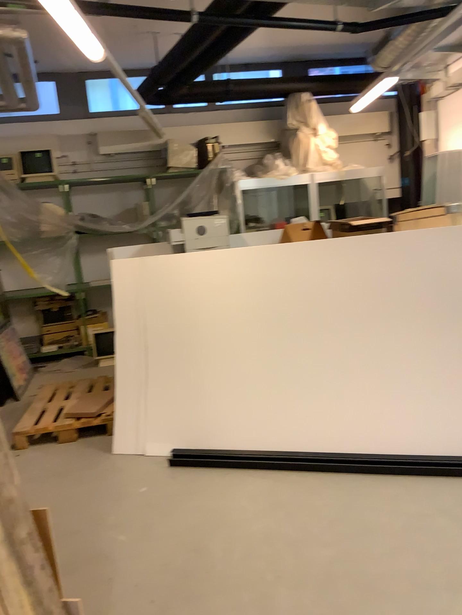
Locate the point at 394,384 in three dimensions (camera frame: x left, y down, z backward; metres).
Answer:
(-1.01, 0.51, -3.14)

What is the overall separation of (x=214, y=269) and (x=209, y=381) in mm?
775

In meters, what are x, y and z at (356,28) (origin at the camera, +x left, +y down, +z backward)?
(-1.01, -2.19, -4.11)

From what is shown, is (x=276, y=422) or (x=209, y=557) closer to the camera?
(x=209, y=557)

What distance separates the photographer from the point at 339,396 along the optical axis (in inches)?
128

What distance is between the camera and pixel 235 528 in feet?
8.50

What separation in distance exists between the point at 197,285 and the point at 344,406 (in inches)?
49.6

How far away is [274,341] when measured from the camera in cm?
338

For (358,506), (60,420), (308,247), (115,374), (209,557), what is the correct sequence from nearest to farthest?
(209,557), (358,506), (308,247), (115,374), (60,420)

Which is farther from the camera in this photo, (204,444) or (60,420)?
(60,420)

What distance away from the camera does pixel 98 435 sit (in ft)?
13.0

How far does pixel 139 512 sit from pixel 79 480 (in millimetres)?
608

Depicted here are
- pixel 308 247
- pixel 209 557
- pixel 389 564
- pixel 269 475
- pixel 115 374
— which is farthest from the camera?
pixel 115 374

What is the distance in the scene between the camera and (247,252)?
3420 millimetres

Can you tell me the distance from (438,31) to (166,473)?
12.2ft

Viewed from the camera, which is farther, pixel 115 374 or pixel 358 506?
pixel 115 374

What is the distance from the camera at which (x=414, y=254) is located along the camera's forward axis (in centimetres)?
304

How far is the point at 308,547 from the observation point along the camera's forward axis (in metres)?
2.39

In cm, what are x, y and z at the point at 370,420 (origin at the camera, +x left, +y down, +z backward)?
(-87, 74, -317)

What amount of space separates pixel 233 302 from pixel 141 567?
1698 millimetres

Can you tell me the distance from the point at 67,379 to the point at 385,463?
3.17 meters

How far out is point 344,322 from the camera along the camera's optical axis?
3229 millimetres

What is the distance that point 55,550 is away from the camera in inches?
98.4
